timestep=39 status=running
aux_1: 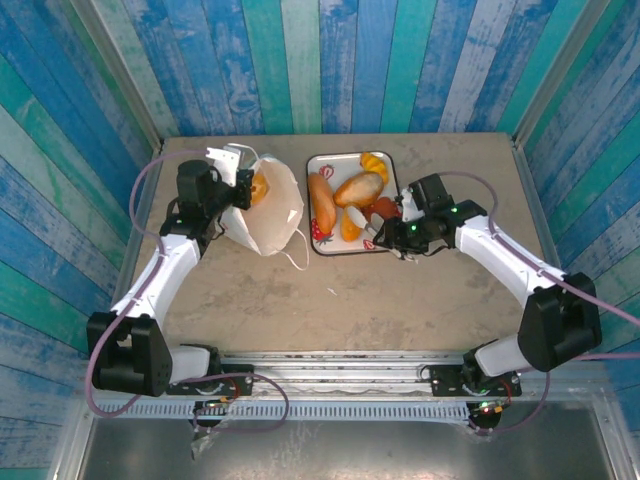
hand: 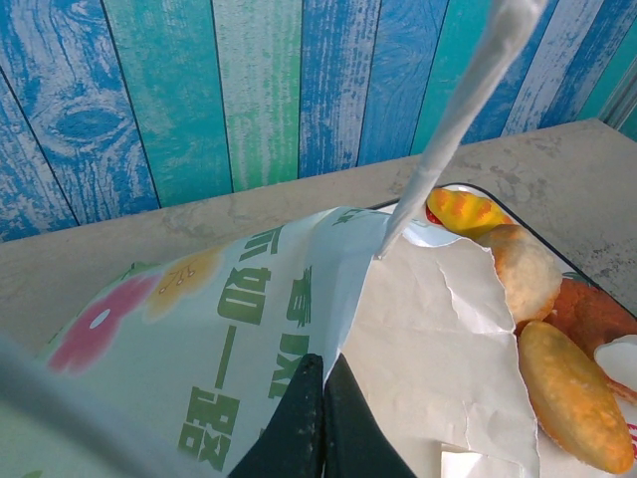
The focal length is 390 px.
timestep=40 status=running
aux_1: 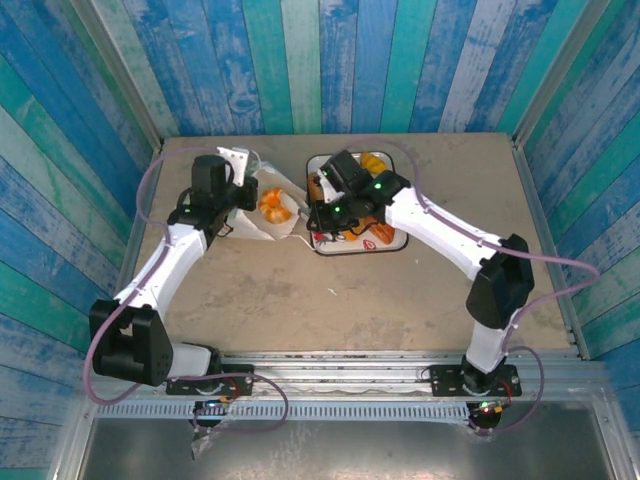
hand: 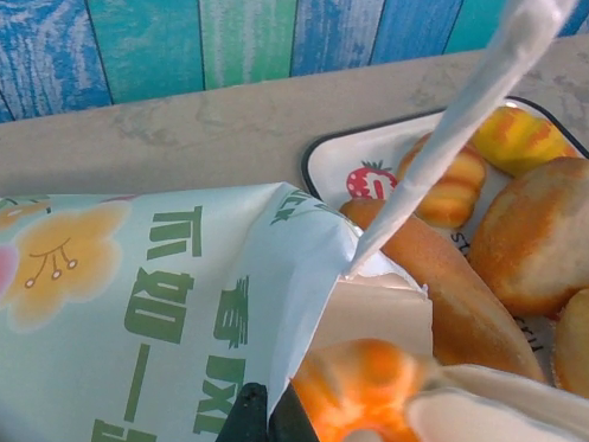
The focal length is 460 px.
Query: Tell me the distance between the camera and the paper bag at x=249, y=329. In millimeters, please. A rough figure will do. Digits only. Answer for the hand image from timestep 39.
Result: 146
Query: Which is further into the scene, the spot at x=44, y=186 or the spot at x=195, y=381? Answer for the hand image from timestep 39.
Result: spot at x=44, y=186
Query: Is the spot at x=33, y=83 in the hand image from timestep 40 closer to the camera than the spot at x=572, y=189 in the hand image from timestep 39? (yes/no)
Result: Yes.
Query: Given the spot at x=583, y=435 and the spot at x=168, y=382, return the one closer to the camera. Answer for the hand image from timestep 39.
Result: spot at x=168, y=382
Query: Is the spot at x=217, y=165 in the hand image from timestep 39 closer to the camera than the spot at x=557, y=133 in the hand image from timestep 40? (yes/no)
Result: No.
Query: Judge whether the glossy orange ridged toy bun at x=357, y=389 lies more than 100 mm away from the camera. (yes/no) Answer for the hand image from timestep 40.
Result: Yes.
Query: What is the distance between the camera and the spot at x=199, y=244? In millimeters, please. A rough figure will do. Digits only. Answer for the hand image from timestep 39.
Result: 444
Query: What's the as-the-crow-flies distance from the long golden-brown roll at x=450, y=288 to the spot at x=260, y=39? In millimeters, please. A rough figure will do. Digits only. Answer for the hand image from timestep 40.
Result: 312
